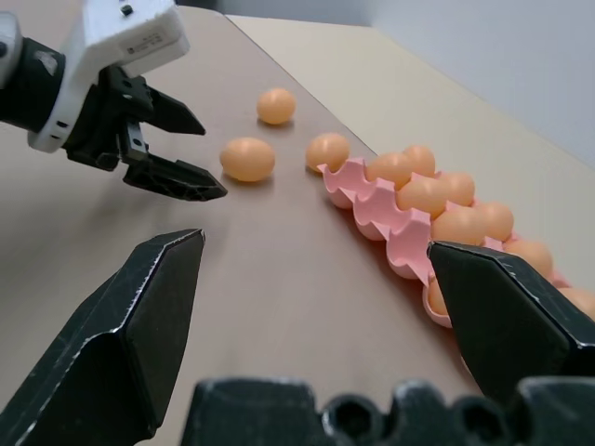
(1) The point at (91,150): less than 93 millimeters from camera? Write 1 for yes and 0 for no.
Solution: 0
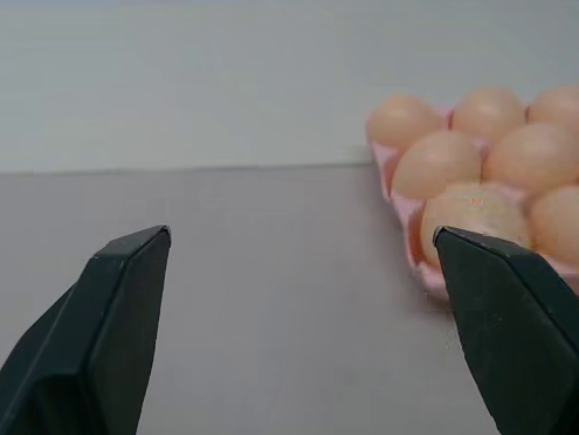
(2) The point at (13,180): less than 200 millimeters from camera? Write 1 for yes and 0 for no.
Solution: 0
